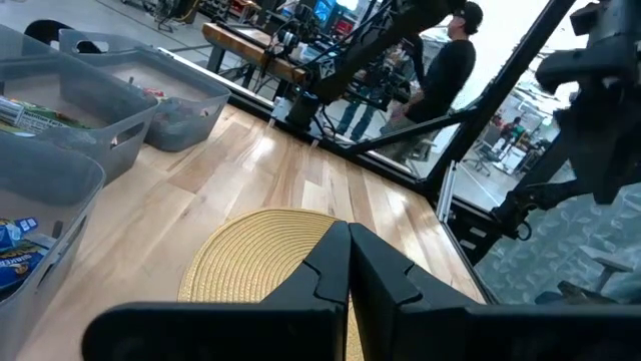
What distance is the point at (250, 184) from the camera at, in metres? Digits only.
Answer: 0.476
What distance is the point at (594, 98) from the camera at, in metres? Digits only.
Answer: 0.286
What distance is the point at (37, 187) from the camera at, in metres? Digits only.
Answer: 0.272
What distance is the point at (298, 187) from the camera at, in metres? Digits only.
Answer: 0.537
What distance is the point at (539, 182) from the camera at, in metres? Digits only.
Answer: 0.775
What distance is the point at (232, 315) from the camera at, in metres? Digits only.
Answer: 0.034
